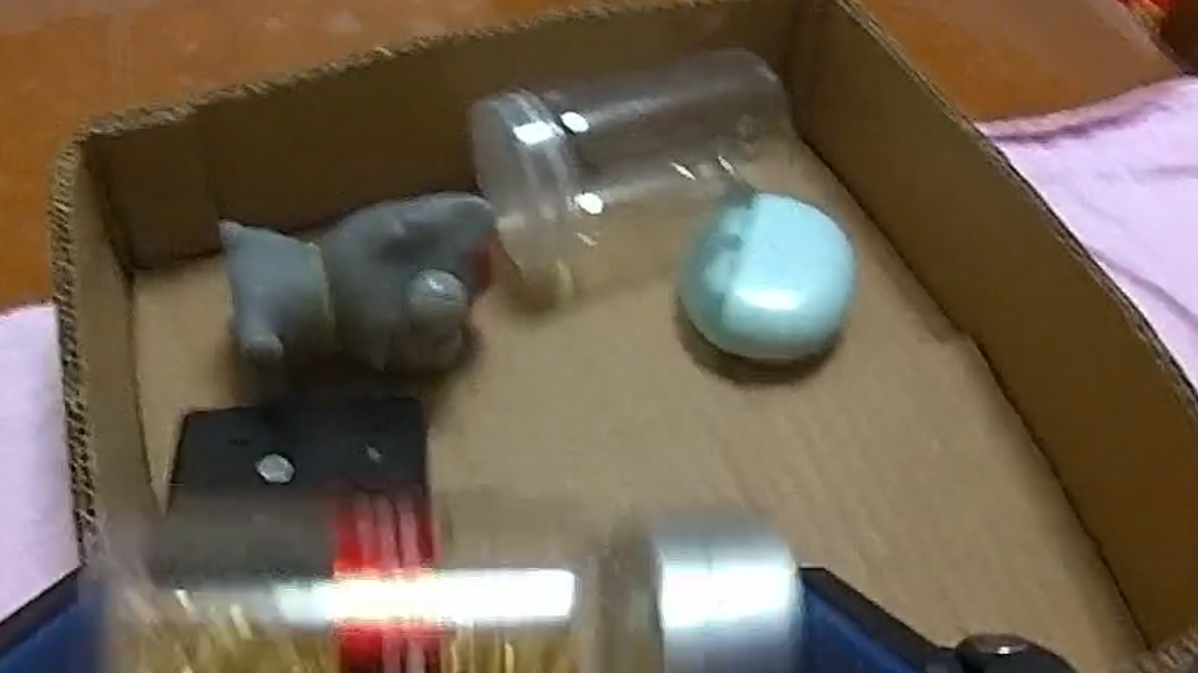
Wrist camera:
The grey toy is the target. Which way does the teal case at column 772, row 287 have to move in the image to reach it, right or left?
Left.
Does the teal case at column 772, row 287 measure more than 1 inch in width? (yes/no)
Yes.
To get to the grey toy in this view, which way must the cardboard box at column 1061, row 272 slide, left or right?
Left.
